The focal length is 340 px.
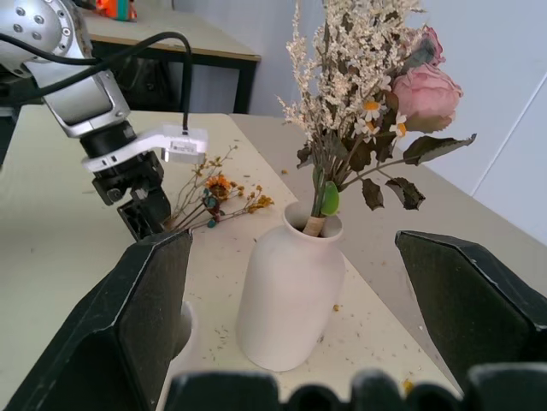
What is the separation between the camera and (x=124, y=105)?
313 millimetres

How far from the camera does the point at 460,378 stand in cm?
7.5

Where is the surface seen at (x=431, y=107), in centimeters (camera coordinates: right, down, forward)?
(9.1, -5.4, 18.7)

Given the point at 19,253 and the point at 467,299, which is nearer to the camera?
the point at 467,299

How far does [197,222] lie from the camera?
0.46m

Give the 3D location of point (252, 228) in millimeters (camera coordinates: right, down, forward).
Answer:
(-23, 33, 471)

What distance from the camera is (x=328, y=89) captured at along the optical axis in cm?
21.0

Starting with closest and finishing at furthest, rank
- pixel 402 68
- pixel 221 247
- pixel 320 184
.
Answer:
pixel 402 68
pixel 320 184
pixel 221 247

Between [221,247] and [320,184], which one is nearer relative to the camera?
[320,184]

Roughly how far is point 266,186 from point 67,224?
302 millimetres

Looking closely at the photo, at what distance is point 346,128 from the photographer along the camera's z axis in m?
0.21

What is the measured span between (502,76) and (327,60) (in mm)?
572

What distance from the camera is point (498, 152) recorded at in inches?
24.19

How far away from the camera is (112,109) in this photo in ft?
1.00

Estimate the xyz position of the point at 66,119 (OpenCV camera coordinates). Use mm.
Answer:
(-179, -75, 294)

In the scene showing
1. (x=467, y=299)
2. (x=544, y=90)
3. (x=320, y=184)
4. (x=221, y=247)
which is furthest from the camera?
(x=544, y=90)

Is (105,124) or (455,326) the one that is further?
(105,124)

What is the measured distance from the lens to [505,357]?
63 mm

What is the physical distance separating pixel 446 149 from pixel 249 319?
0.635 feet

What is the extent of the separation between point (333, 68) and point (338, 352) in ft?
0.88

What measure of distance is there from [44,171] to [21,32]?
0.27m

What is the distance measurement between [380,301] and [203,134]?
0.28 meters

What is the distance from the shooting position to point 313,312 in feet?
0.87
